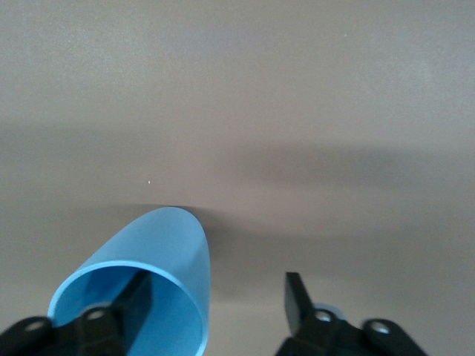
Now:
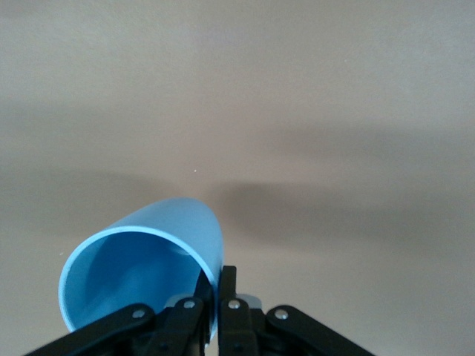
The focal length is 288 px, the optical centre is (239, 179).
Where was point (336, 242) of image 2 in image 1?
[338, 280]
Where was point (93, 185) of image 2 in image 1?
[11, 203]
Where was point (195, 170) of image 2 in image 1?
[149, 184]
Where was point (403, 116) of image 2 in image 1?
[423, 111]
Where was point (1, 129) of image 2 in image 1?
out of view
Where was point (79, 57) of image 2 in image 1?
out of view
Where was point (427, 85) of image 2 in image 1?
[454, 71]
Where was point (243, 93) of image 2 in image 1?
[211, 79]
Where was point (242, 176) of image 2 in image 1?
[212, 191]
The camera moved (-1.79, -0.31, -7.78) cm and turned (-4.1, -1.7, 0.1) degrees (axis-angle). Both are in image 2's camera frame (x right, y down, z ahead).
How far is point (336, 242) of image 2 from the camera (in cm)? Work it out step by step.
In image 1: (338, 280)
Lens distortion: small
With the camera's turn undone = (338, 280) rotated by (4.1, 1.7, -0.1) degrees = (345, 258)
Parallax in y = 258 - 242 = 16 px
Pixels from centre = 258 - 179 = 79 px
Depth = (focal length * move down - pixels from centre * move ahead) / parallax = (288 * (-0.31) - 79 * (-7.78)) / 16 = (-89.28 - (-614.62)) / 16 = 525.34 / 16 = 32.8 cm
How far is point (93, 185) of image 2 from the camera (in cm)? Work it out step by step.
In image 1: (11, 203)
Lens distortion: small
With the camera's turn undone = (11, 203) rotated by (4.1, 1.7, -0.1) degrees = (25, 182)
Parallax in x = 25 - 93 = -68 px
Pixels from centre = 25 - 239 = -214 px
Depth = (focal length * move right - pixels from centre * move ahead) / parallax = (288 * (-1.79) - (-214) * (-7.78)) / (-68) = (-515.52 - 1664.92) / (-68) = -2180.44 / (-68) = 32.1 cm
